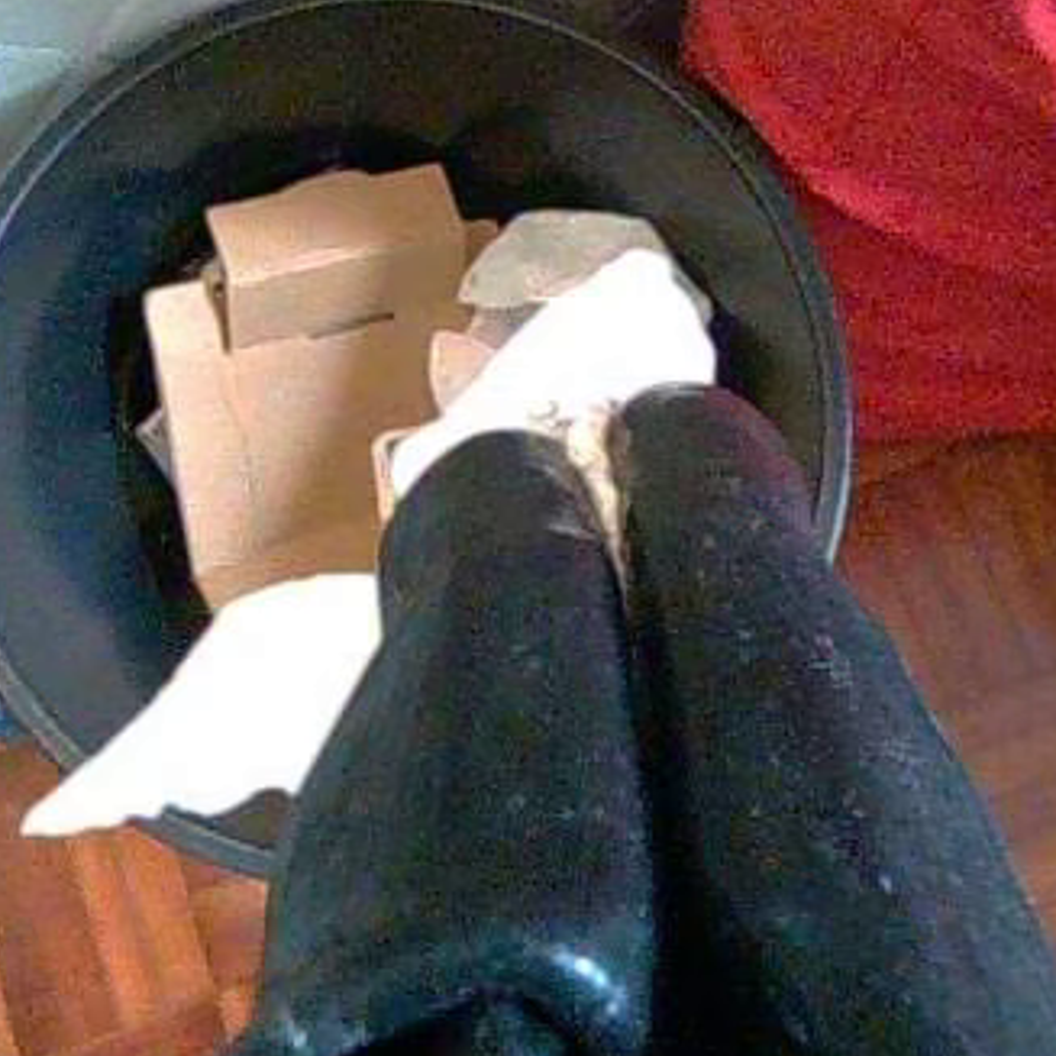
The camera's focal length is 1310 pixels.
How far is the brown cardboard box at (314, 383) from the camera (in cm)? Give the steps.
Physical span ≈ 10.4 cm
Edge pixels: (165, 410), (423, 364)
Apparent span = √((423 - 165)² + (410 - 364)²) = 262 px
Depth = focal length · physical span / apparent span = 1310 · 10.4 / 262 = 52.0 cm
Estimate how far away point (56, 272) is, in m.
0.467
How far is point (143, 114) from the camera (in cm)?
45.4
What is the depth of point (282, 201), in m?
0.507
